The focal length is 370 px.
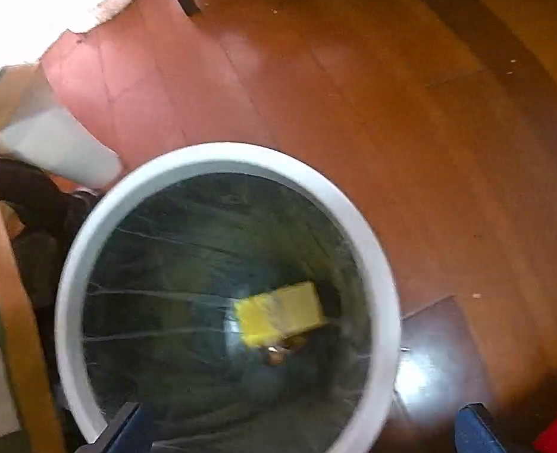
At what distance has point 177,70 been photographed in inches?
25.21

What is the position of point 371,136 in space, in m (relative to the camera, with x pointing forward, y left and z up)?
(0.512, -0.131, 0.134)

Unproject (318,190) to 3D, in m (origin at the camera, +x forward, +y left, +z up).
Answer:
(0.214, -0.023, 0.021)

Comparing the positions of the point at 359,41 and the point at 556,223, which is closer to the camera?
the point at 556,223

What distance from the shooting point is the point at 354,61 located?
1.818ft

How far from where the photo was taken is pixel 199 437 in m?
0.27

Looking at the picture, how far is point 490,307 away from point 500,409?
0.459ft

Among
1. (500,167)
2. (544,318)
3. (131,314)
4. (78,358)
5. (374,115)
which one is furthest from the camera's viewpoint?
(374,115)

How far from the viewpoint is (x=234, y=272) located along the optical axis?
0.42 m

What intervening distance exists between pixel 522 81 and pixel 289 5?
17.22 inches

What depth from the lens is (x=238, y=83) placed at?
1.949 feet

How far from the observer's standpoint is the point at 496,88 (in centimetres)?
48.8

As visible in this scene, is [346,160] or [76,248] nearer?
[76,248]

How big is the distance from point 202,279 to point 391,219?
255mm

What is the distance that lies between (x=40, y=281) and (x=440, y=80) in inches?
27.00

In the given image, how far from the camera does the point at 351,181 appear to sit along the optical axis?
50.2 centimetres

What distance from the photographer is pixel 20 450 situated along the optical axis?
8.38 inches

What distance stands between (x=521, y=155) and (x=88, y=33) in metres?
0.99

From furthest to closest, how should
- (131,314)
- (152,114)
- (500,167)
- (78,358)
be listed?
(152,114)
(500,167)
(131,314)
(78,358)

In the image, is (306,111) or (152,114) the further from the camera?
(152,114)

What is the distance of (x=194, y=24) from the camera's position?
669 mm

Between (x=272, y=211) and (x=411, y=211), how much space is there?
25.3 cm

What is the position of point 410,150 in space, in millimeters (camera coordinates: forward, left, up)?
(494, -183, 113)
